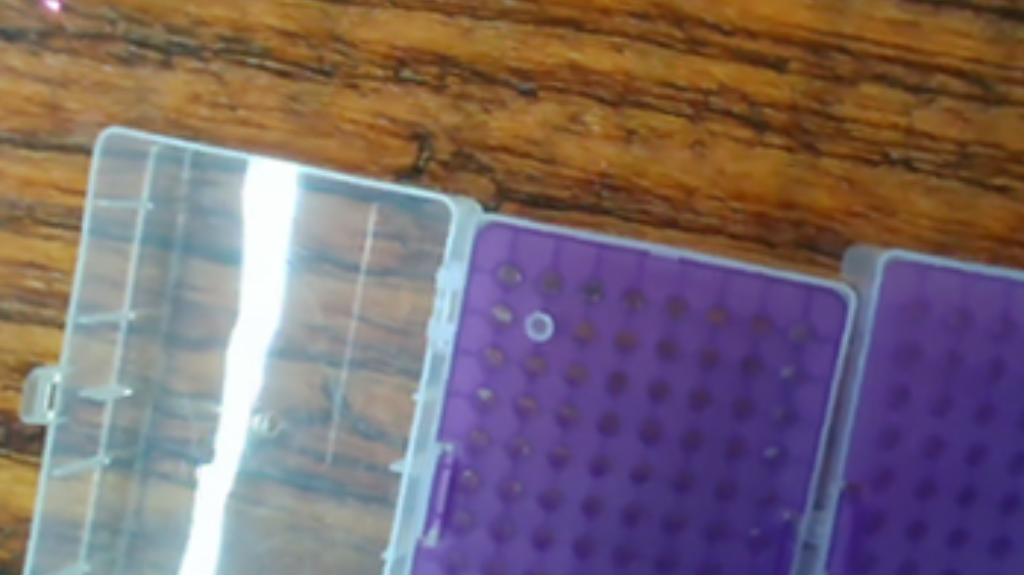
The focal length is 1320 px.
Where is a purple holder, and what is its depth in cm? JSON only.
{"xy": [644, 356], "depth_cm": 27.7}
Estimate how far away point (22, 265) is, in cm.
32.3
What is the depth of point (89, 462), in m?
0.322
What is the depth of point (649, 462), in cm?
27.9
